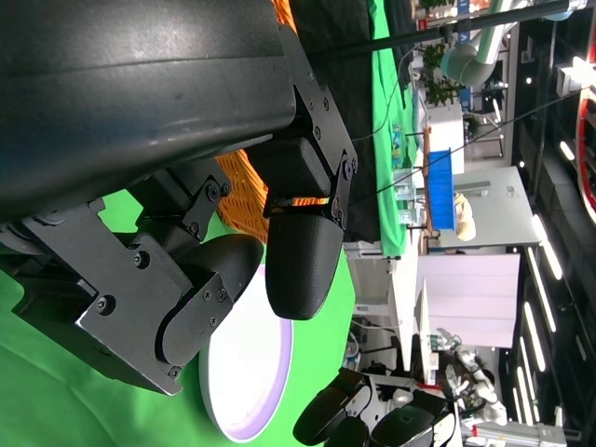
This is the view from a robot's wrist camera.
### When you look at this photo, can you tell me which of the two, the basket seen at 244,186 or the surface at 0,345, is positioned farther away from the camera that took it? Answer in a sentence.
Of the basket seen at 244,186 and the surface at 0,345, the one sitting further away is the basket seen at 244,186.

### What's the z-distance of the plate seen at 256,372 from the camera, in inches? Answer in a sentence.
The range from the camera to the plate seen at 256,372 is 18.6 inches.

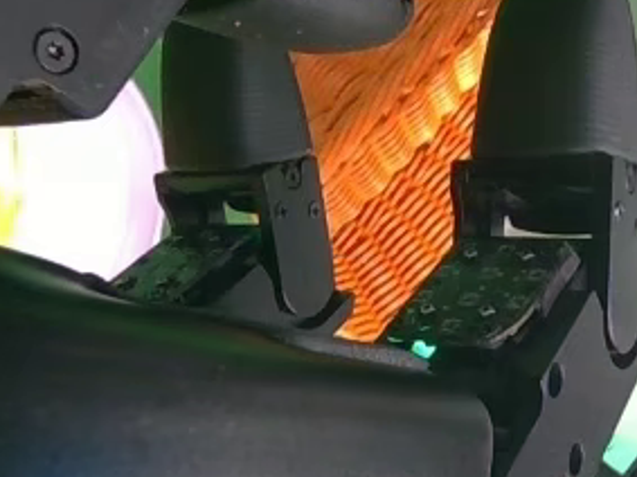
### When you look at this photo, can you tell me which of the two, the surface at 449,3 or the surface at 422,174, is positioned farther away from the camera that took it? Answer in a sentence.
Of the surface at 449,3 and the surface at 422,174, the one sitting further away is the surface at 422,174.

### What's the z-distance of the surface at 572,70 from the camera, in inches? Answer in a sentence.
The range from the camera to the surface at 572,70 is 5.8 inches.

